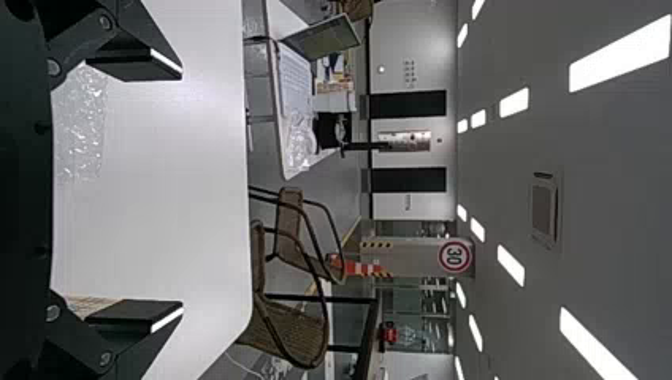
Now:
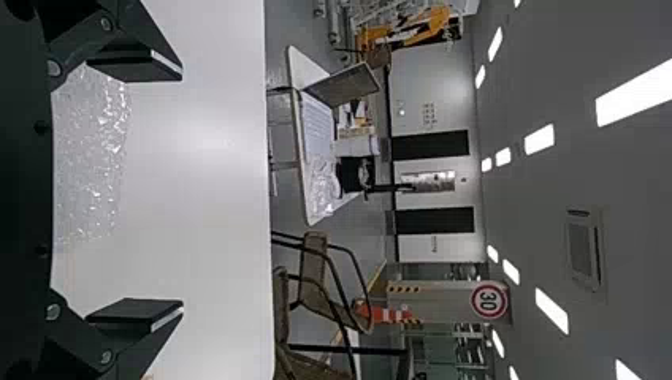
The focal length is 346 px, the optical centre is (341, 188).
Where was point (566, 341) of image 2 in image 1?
[521, 292]
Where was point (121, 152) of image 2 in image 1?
[102, 99]
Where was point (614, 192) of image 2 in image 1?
[577, 156]
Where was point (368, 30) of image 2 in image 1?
out of view
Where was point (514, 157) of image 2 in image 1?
[489, 119]
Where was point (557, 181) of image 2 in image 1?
[527, 144]
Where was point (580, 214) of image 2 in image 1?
[544, 176]
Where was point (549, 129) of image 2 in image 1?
[524, 92]
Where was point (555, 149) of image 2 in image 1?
[528, 113]
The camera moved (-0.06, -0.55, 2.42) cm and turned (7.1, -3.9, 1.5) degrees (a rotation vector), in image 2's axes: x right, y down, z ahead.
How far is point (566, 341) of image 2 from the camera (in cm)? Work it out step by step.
Match in image 1: (521, 292)
Lens distortion: small
Corrected for the turn = (521, 292) rotated by (-7.1, 3.9, -1.5) degrees = (565, 341)
Shift in x = 565 − 566 = -1 px, too small to triangulate
Depth by eye ≈ 426.3 cm
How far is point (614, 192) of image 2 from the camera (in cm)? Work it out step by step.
Match in image 1: (577, 156)
Lens distortion: small
Corrected for the turn = (577, 156) rotated by (-7.1, 3.9, -1.5) degrees = (612, 192)
Shift in x = 612 − 614 = -2 px, too small to triangulate
Depth by eye ≈ 304.0 cm
